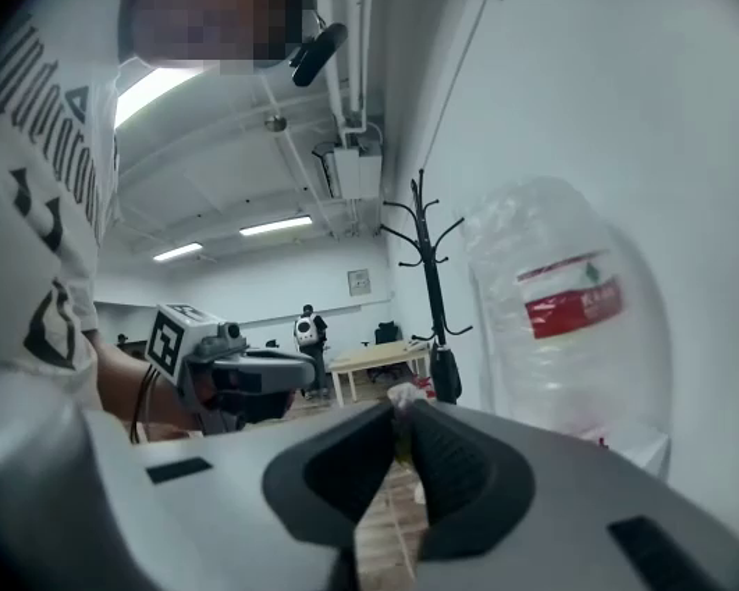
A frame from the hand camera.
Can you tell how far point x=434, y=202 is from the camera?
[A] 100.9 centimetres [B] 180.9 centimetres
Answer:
A
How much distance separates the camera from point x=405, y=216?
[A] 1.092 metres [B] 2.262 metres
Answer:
B
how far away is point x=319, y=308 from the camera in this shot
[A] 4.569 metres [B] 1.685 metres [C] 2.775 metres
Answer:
A
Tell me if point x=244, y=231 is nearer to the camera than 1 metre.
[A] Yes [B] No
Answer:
B
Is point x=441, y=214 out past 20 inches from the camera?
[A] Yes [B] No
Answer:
A
